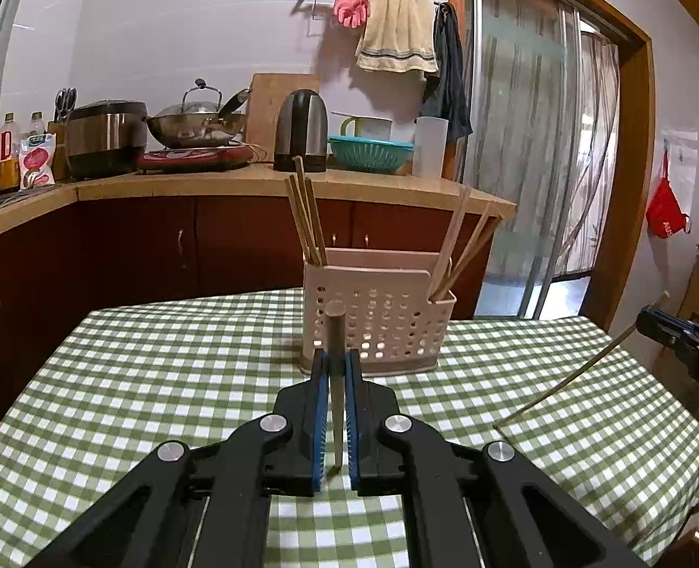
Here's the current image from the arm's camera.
The kettle @ <302, 129> and the pale perforated utensil basket @ <380, 314> are 0.607 meters apart.
The distance separating the spot at pixel <352, 47> and the wooden counter @ <230, 180> is roughly 0.829 meters.
The photo places the wooden counter @ <230, 180> at a depth of 0.655 meters.
